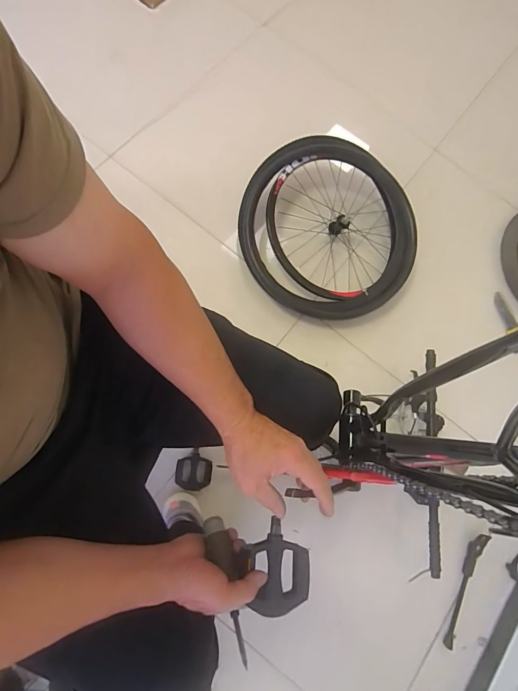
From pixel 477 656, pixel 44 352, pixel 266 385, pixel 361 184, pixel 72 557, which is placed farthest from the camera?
pixel 361 184

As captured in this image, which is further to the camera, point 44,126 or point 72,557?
point 72,557

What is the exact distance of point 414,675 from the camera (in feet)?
2.859

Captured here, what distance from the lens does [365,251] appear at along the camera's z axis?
1.161 m

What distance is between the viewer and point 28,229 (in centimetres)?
24.5

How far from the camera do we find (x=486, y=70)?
1.440 m

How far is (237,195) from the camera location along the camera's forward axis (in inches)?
50.92

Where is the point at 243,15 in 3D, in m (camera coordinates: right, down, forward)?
(-0.056, -1.247, 1.370)

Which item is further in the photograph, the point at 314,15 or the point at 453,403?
the point at 314,15

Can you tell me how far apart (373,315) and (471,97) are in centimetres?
102.4

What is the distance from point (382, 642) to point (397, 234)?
110.6 cm

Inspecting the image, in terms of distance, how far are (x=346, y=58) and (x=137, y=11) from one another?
0.847 metres

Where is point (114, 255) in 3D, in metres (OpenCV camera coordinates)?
(-0.123, -0.077, 0.309)

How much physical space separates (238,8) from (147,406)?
5.392 ft

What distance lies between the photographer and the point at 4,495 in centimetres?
36.2

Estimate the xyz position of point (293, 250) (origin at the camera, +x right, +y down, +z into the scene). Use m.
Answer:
(0.104, -0.285, 1.076)

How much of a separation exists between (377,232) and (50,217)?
1.095 m

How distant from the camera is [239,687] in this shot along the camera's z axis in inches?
33.24

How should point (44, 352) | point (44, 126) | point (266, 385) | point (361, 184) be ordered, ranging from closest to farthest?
point (44, 126), point (44, 352), point (266, 385), point (361, 184)

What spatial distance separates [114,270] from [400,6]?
208.4 centimetres

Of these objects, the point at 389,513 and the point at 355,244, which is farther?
the point at 355,244

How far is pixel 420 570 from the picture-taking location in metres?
0.932

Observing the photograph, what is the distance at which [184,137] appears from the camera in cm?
118.6
